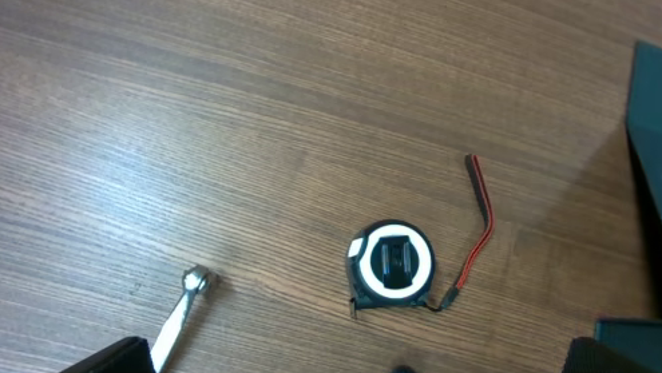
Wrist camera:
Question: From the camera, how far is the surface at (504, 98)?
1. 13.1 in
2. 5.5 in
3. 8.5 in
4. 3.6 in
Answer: 1. 13.1 in

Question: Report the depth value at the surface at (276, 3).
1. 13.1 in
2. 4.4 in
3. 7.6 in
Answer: 1. 13.1 in

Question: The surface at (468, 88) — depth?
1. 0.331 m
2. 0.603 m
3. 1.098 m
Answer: 1. 0.331 m

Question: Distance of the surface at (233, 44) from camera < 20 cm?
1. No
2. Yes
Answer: 1. No

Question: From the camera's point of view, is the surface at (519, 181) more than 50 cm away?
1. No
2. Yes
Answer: 1. No

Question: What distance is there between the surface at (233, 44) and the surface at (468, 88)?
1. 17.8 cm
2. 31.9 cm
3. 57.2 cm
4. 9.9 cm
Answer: 1. 17.8 cm

